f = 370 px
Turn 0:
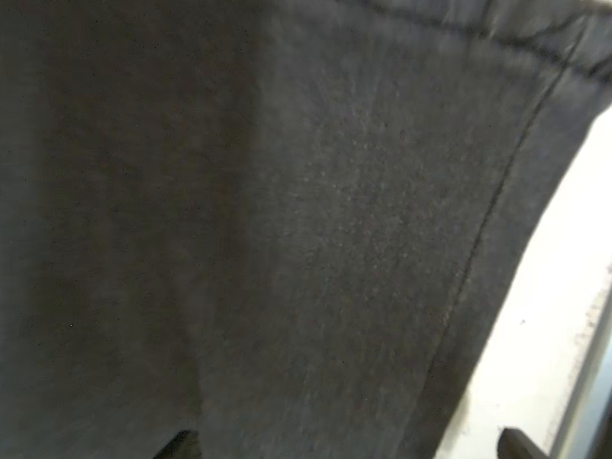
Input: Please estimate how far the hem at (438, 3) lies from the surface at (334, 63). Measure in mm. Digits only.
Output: 26
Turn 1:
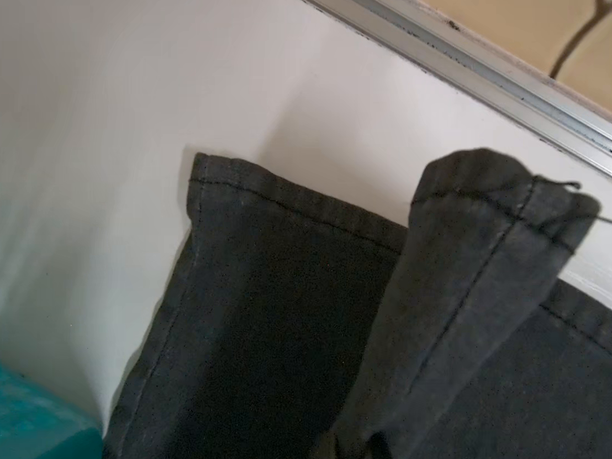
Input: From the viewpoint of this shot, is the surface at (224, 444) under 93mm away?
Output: No
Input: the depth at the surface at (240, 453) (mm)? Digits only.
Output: 179
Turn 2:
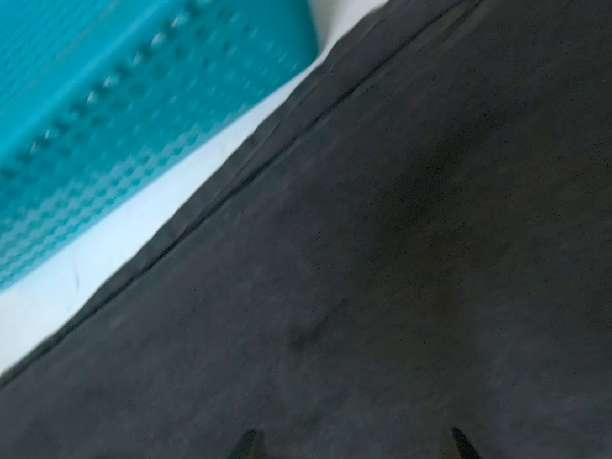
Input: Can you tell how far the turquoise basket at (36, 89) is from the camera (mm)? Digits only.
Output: 119
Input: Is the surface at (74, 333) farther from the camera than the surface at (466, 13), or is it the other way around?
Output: surface at (74, 333)
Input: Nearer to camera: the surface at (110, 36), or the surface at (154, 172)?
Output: surface at (110, 36)
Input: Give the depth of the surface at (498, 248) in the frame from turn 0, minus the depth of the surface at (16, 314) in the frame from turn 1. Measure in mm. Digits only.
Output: -100
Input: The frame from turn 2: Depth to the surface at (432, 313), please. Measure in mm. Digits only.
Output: 156
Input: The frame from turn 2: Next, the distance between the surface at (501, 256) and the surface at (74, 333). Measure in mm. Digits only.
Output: 250
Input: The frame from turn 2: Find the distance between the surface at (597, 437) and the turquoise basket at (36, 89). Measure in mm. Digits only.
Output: 220
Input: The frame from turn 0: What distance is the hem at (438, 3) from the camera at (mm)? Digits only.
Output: 83
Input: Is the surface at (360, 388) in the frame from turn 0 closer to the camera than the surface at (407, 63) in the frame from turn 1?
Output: Yes
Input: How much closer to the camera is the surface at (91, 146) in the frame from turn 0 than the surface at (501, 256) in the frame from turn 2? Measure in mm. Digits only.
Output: 50
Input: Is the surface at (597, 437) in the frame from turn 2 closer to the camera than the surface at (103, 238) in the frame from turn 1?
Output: Yes
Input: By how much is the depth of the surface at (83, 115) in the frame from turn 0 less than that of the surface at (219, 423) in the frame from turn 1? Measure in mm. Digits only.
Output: 86
